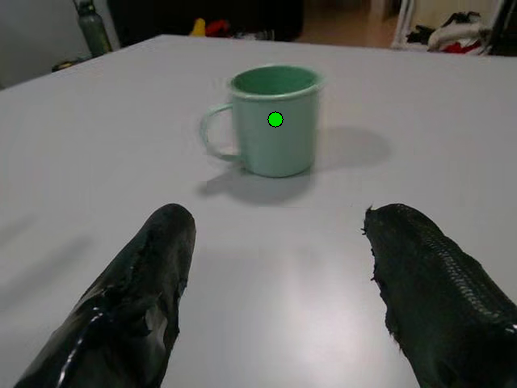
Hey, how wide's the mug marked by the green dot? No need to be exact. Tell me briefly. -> About 10 cm, judging by the image.
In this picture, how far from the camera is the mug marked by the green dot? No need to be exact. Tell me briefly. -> Estimated at 26 cm.
